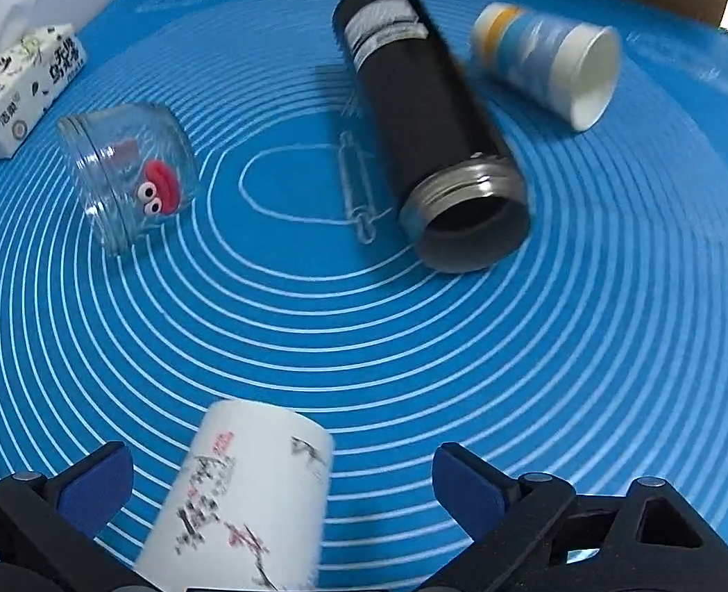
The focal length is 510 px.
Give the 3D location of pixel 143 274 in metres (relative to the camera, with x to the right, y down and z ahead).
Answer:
(-0.121, -0.013, 0.269)

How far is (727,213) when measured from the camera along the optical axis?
0.272m

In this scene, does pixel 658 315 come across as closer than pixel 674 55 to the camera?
Yes

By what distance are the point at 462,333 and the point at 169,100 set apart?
0.277 meters

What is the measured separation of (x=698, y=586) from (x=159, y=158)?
261 millimetres

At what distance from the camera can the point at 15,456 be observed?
0.705ft

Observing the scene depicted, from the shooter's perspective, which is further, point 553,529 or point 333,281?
point 333,281

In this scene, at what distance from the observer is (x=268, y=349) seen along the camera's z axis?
0.241 m

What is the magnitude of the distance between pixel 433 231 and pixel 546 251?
0.260 ft

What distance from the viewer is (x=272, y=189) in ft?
0.966

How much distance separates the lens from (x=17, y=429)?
0.730ft

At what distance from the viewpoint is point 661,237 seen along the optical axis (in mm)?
263

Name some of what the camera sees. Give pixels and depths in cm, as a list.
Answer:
- black thermos (432, 126): 22.8 cm
- blue mat (606, 397): 21.9 cm
- blue paper cup (550, 57): 27.4 cm

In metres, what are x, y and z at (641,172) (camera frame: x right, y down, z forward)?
(0.178, -0.079, 0.290)

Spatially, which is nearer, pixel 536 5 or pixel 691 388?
pixel 691 388

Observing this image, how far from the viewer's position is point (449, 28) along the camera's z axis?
1.249 ft

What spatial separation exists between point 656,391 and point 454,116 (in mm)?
159

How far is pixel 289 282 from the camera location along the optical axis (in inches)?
10.26
